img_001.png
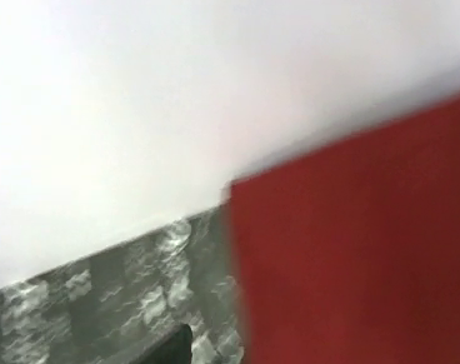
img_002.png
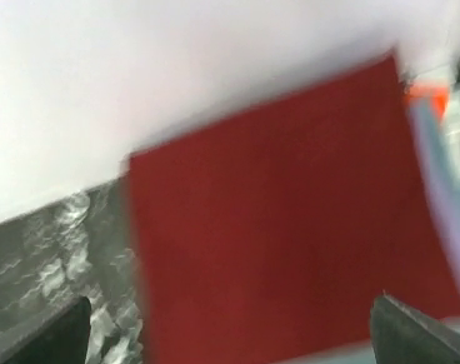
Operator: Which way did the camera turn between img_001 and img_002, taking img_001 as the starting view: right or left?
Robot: right
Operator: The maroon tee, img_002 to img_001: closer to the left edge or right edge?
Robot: right edge
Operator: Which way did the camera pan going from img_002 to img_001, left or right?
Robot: left
